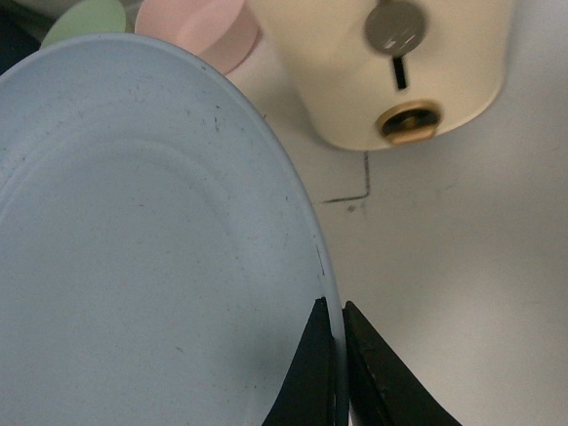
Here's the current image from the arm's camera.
<question>What distance is the spot at 151,107 from the camera at, in millimetres? Leave out the unit.</question>
<answer>143</answer>
<question>How far does the spot at 441,214 lie from the point of view of this shot, in millimetres? Leave out the unit.</question>
<answer>237</answer>
<question>Can you tell how far the spot at 257,39 is from the camera, in millimetres? Leave out the unit.</question>
<answer>355</answer>
<question>is the spot at 503,266 closer than 100 millimeters to the camera</question>
<answer>no</answer>
